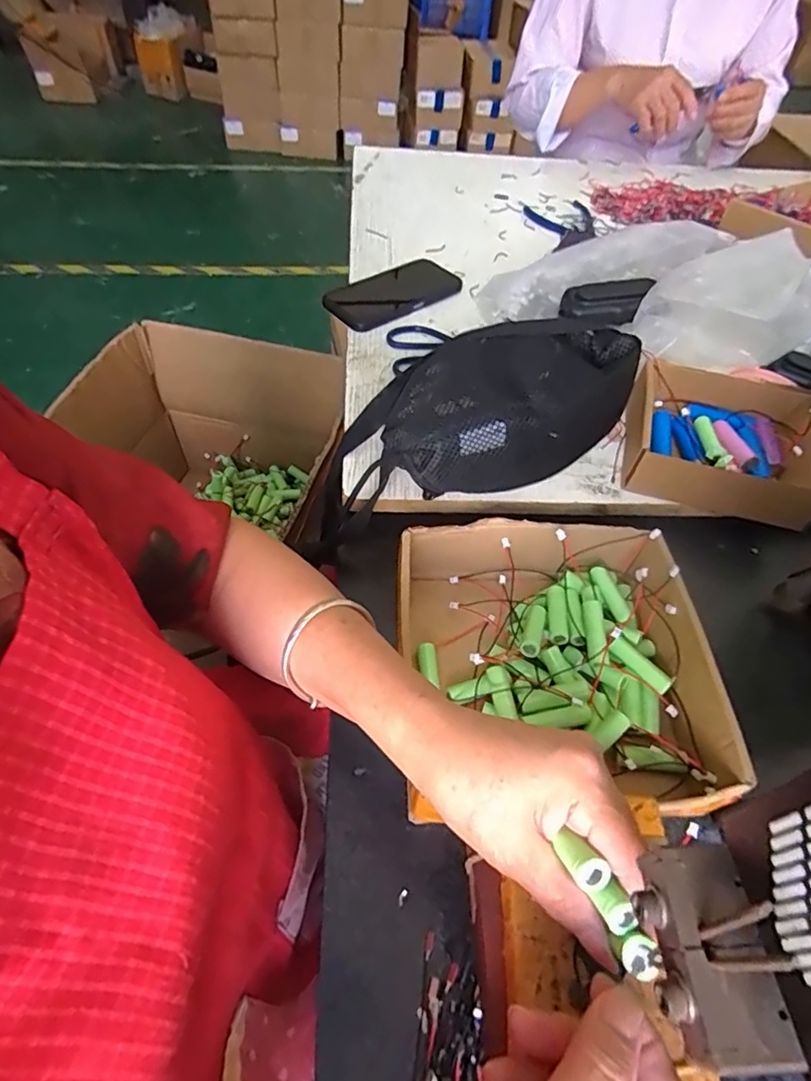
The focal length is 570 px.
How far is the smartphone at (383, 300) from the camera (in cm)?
68.9
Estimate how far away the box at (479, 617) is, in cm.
41.0
